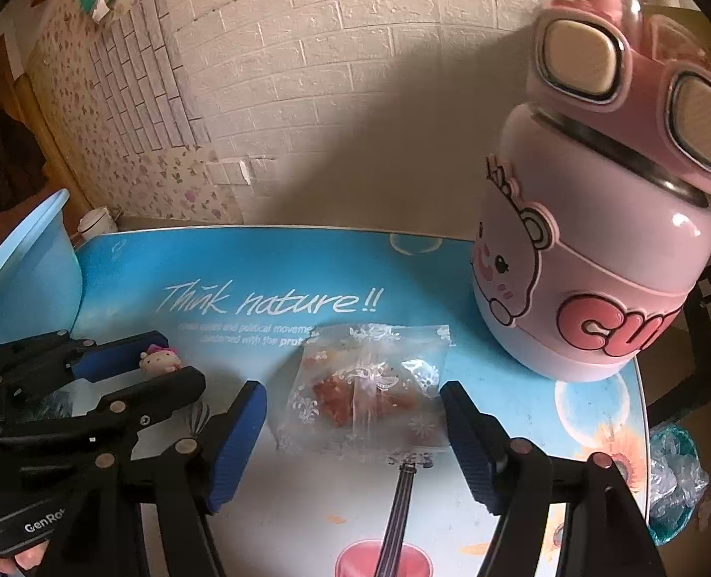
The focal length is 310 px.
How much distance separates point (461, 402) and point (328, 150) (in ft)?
2.342

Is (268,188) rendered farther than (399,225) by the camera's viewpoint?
Yes

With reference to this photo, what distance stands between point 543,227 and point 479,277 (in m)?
0.049

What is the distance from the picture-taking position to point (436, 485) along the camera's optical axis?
0.095 m

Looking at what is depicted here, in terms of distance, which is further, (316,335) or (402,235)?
(402,235)

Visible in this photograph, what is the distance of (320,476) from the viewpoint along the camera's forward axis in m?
0.103

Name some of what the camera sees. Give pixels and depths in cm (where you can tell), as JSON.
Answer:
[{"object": "clear snack bag", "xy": [366, 386]}, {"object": "fat pink bottle", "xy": [594, 261], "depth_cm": 6.8}]

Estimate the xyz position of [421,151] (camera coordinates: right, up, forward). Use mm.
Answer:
(144, 302, 606)

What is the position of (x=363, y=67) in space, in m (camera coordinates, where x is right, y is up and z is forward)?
(0.017, 0.451, 0.500)

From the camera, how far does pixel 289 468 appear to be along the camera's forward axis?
0.106 m

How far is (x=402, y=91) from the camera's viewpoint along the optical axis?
515mm

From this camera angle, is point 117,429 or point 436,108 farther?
point 436,108

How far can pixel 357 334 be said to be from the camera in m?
0.146

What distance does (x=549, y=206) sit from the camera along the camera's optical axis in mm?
74

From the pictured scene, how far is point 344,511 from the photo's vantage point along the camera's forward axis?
0.302ft

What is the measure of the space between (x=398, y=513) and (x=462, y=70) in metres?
0.628

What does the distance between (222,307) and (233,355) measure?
3.8cm

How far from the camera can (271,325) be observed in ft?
0.516
